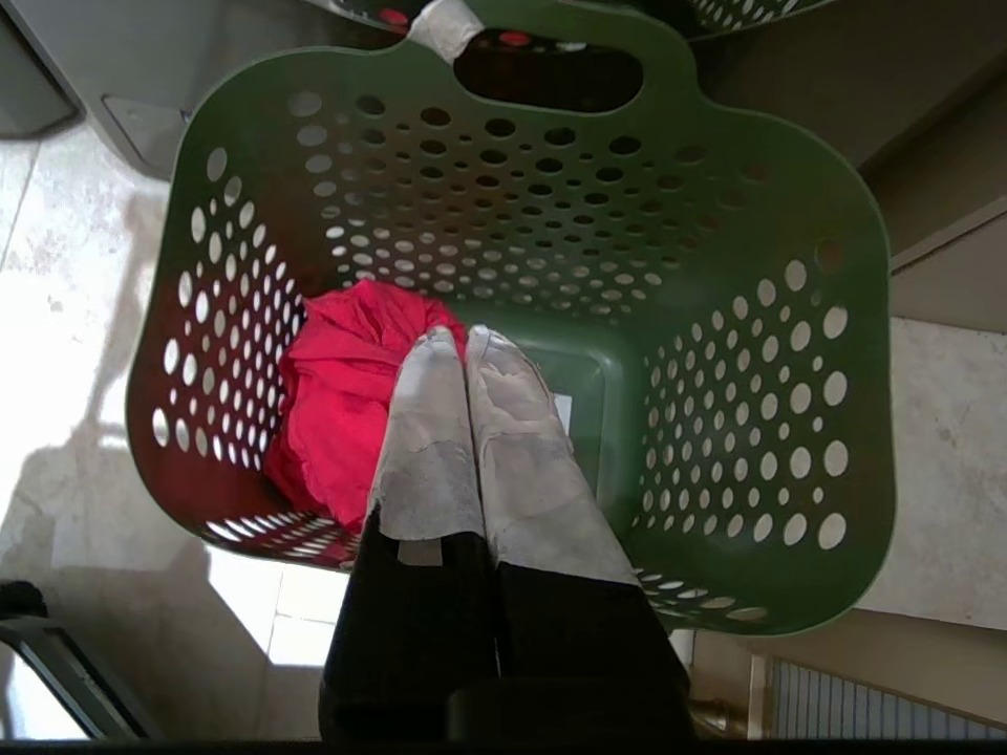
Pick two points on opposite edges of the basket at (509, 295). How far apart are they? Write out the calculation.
Actual size ≈ 38.5 cm
Edge pixels: (163, 236), (890, 360)
Size in pixels = √((890 − 163)² + (360 − 236)²) = 737 px
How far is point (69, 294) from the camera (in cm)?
66.2
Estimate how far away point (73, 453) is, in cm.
62.8
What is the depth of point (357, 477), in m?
0.54
